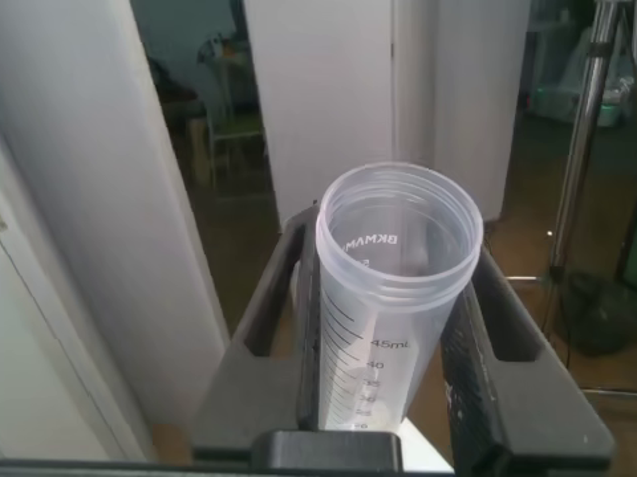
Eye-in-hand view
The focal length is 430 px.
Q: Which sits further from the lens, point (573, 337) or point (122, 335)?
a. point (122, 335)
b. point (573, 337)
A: b.
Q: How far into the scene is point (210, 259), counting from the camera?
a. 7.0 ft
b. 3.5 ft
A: a.
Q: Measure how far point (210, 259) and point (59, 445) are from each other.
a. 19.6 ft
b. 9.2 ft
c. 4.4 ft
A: c.
